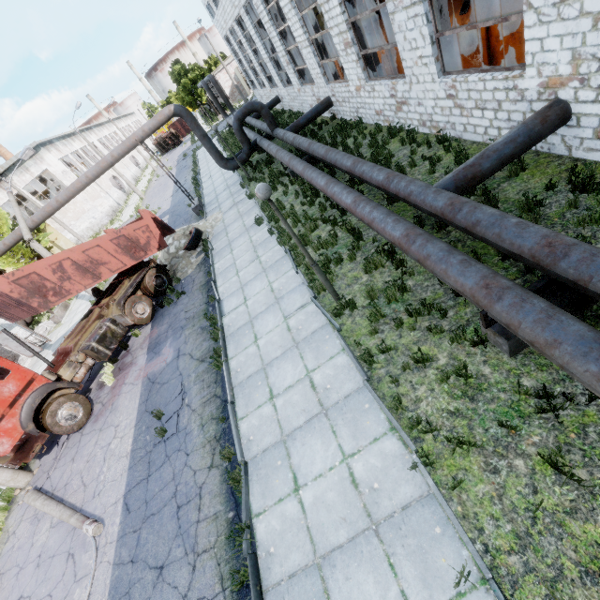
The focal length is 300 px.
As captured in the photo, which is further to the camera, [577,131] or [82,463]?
[82,463]

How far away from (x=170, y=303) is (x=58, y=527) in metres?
7.70

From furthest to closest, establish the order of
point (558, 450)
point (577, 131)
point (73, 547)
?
point (73, 547) > point (577, 131) > point (558, 450)

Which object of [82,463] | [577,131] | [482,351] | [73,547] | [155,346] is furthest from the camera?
[155,346]

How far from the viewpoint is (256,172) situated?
720 inches

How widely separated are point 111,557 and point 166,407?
3239 mm

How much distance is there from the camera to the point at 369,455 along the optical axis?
4980 millimetres

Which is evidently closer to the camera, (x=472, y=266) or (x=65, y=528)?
(x=472, y=266)

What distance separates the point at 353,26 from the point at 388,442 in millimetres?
13956

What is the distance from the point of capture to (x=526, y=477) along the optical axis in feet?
12.6

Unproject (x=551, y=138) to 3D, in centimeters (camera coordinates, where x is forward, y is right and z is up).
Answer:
(689, 578, 371)

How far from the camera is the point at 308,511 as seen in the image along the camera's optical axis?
491 cm

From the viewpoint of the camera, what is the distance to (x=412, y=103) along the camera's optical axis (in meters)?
10.5

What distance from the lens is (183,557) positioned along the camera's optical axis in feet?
18.1

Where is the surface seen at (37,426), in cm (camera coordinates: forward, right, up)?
(943, -827, -396)

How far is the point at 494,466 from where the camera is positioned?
13.4 feet

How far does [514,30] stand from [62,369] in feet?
59.4

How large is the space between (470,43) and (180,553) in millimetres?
16758

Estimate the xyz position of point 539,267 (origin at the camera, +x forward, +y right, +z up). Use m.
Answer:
(4.46, 3.56, 0.48)

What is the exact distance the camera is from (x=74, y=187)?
16.7m

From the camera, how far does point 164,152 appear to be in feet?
201

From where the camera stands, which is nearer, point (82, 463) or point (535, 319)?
point (535, 319)

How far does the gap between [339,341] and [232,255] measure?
7683 millimetres
